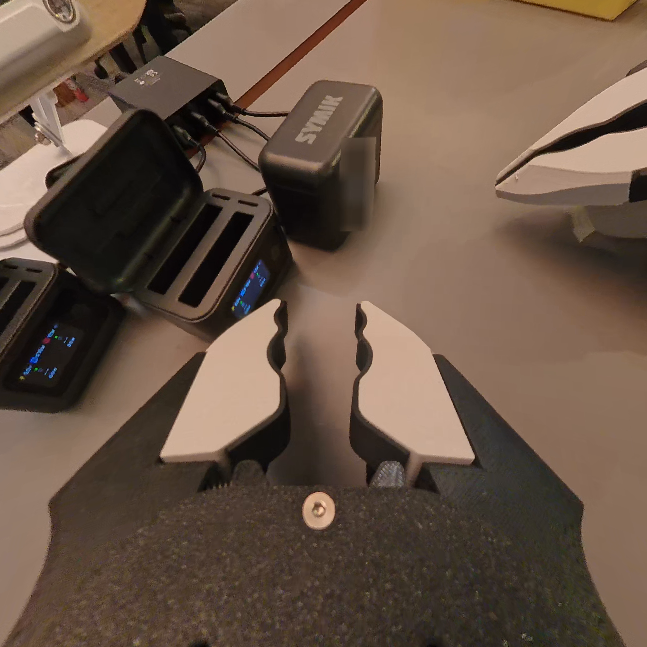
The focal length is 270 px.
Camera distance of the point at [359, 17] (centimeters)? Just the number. 29.9
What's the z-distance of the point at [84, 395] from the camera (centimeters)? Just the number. 16.8
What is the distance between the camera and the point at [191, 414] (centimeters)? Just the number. 7.0
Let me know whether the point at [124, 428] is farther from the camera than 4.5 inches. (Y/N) N
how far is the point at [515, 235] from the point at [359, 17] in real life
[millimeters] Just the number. 321
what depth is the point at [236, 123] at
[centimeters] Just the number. 25.5
